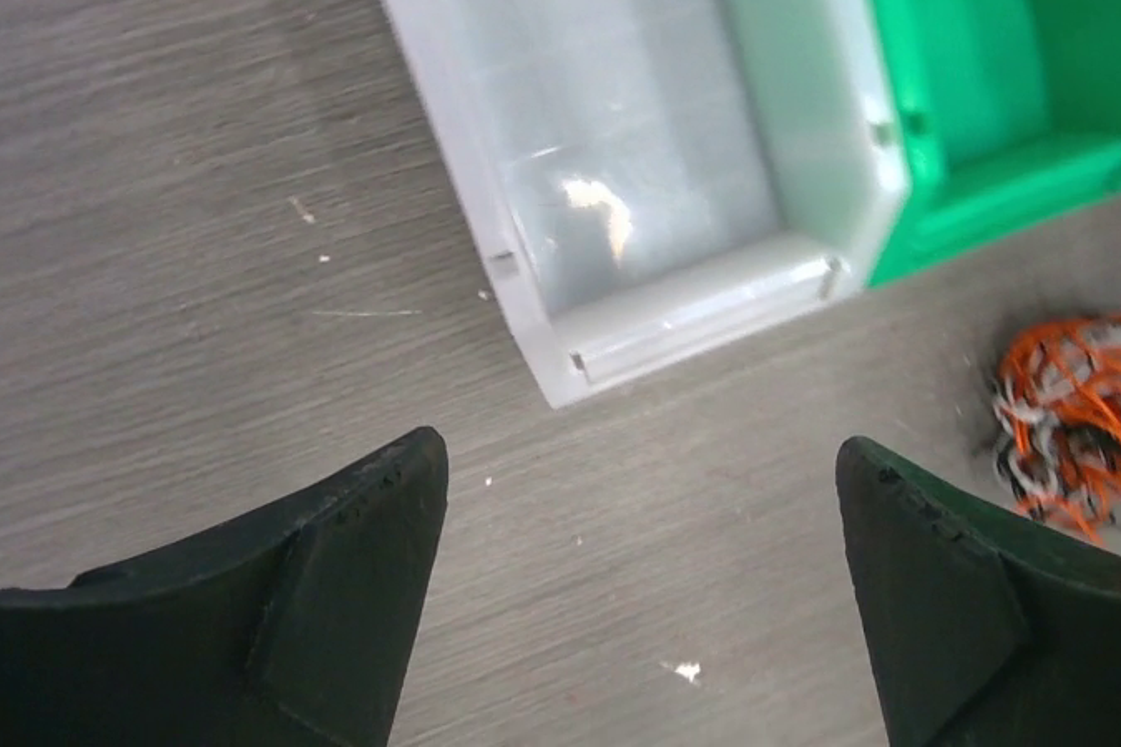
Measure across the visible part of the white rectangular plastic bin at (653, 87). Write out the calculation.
Real size ≈ 11.9 cm
Edge pixels: (453, 182), (871, 24)
Apparent size = √((871 - 453)² + (182 - 24)²) = 447 px
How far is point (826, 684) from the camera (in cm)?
33.6
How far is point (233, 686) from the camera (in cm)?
7.3
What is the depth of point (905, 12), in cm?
19.4
